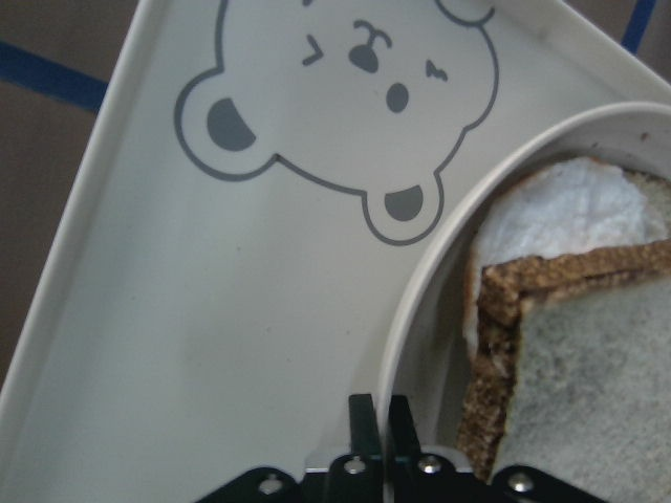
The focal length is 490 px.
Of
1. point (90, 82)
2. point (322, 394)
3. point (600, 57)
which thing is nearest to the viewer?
point (90, 82)

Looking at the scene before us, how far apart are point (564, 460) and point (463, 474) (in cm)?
6.7

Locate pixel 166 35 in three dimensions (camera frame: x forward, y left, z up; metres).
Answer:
(0.154, 0.055, 0.070)

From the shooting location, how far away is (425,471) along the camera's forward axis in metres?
0.111

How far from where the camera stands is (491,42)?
199mm

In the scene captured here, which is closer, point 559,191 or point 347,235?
point 559,191

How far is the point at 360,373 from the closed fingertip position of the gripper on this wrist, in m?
0.038

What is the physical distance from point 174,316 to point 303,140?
0.251 feet

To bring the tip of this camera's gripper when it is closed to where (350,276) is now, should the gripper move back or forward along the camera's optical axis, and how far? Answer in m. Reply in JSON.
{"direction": "forward", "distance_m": 0.030}

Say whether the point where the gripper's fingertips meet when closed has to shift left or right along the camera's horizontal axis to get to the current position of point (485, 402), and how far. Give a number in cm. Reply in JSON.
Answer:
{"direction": "right", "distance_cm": 3.3}

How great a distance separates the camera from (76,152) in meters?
0.150

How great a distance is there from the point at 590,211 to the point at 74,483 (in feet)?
0.619

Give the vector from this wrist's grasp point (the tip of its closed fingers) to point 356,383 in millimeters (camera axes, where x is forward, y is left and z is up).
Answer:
(37, 5, 5)

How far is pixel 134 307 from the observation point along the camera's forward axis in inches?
6.32

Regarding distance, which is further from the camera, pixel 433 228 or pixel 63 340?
pixel 433 228

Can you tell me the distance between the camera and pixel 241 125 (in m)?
0.167

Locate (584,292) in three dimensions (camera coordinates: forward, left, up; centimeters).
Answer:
(14.1, -7.1, -1.1)

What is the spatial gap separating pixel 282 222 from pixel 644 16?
0.203 m

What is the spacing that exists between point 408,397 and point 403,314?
2.9 cm

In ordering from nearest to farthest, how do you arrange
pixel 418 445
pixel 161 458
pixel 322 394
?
pixel 418 445
pixel 161 458
pixel 322 394

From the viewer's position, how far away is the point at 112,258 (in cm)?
15.6

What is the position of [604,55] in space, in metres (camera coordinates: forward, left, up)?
(0.218, -0.120, 0.089)

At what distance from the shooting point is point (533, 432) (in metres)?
0.153

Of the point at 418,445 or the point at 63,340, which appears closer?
the point at 418,445

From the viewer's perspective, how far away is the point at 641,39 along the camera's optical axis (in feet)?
0.762

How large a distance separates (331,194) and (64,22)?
0.099 meters

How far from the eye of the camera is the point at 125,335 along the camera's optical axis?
0.161m
